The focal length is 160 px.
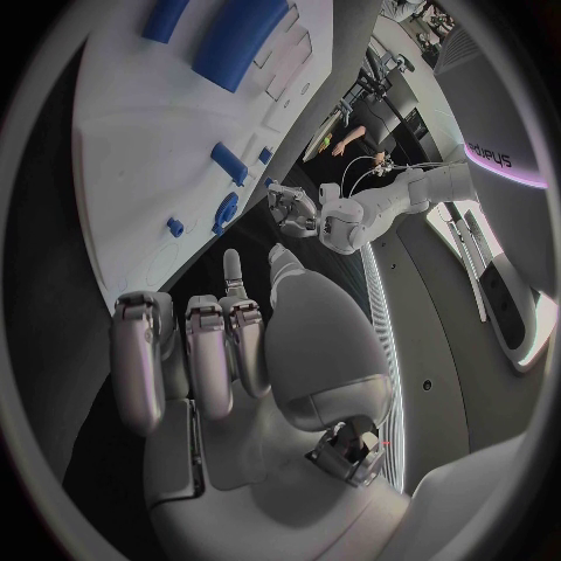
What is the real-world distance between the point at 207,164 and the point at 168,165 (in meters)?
0.051

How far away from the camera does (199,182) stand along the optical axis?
0.143 metres

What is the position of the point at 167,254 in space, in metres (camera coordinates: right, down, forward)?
(-0.150, -0.028, 0.189)

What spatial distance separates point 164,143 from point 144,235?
6.7 centimetres

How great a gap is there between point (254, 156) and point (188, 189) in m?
0.151

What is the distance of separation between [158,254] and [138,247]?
2.51 inches

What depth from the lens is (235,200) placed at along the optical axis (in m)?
0.287

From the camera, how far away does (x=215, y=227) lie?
0.985 ft

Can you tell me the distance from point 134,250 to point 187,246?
0.458ft

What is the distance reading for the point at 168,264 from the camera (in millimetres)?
210

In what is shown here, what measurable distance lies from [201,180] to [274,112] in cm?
14.0

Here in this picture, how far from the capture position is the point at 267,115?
0.184 metres

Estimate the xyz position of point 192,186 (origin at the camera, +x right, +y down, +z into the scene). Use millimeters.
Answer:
(-84, -75, 135)

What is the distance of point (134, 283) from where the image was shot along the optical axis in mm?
143

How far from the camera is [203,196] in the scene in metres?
0.173

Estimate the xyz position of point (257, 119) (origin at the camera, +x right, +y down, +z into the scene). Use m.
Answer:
(-0.025, -0.177, 0.176)

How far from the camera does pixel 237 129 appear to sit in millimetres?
138

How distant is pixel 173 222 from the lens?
5.13 inches
